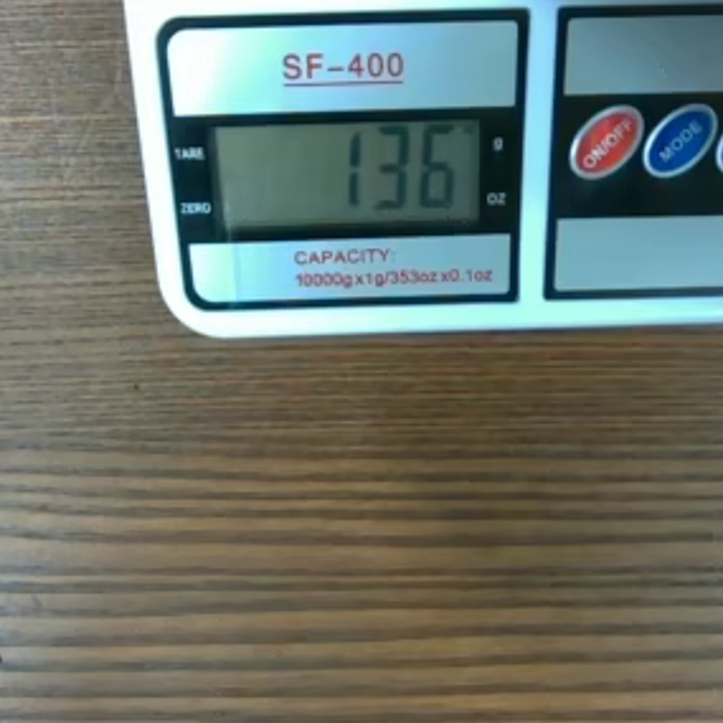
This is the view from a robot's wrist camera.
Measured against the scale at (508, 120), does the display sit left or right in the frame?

Left

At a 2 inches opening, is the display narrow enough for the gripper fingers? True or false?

True

